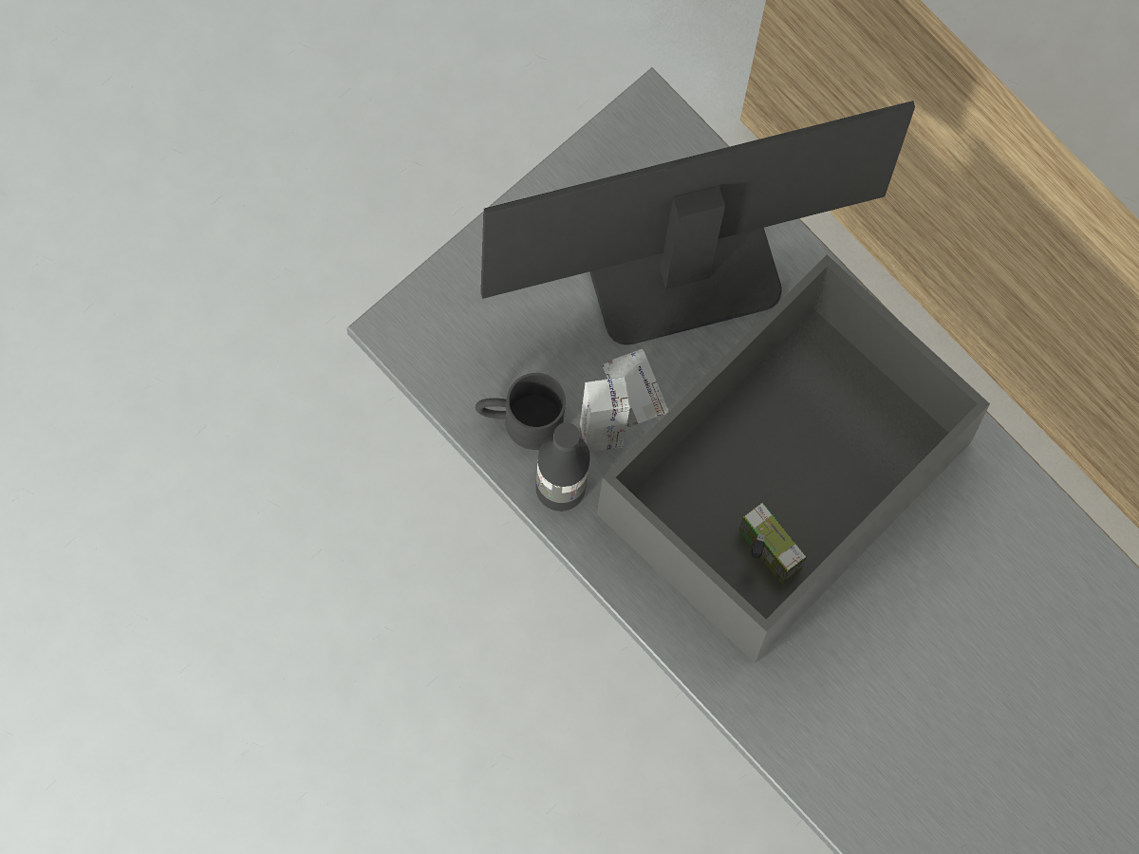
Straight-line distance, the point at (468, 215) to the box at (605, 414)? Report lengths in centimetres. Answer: My estimate is 94 centimeters.
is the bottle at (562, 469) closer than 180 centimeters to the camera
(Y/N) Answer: N
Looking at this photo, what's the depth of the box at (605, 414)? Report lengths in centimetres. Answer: I'd say 446 centimeters.
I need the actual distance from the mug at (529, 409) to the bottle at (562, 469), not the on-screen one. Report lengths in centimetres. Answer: I'd say 20 centimeters.
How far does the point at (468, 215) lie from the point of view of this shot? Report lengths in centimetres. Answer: Roughly 534 centimeters.
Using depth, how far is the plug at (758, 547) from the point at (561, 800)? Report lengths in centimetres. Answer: Straight line: 76 centimeters.
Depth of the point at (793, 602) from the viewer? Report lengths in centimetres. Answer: 440 centimeters.
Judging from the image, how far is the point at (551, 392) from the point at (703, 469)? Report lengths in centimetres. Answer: Just about 20 centimeters.
